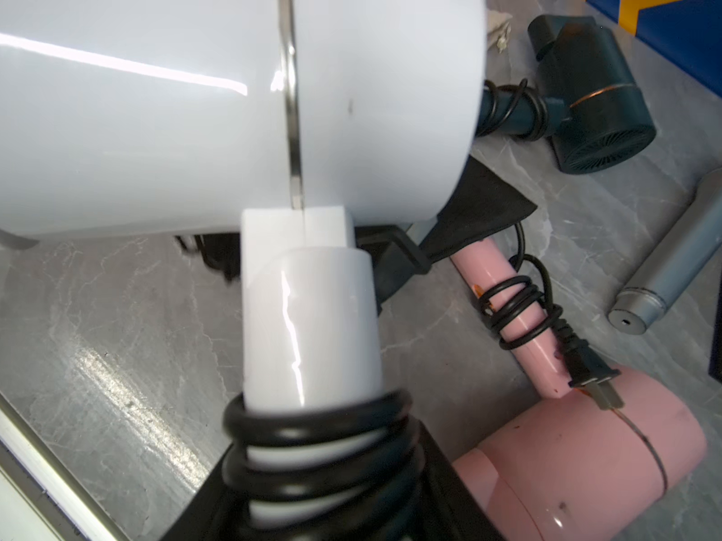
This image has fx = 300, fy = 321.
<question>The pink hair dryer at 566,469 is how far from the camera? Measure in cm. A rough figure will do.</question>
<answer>Around 18 centimeters.</answer>
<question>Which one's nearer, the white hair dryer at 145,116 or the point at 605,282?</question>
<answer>The white hair dryer at 145,116, I think.</answer>
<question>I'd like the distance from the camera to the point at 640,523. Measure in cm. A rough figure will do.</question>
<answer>The point at 640,523 sits about 25 centimeters away.</answer>
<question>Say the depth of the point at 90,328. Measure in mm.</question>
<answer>Somewhere near 192 millimeters.</answer>
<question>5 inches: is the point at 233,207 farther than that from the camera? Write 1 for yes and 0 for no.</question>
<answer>0</answer>
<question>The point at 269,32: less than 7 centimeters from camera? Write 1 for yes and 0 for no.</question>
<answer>1</answer>
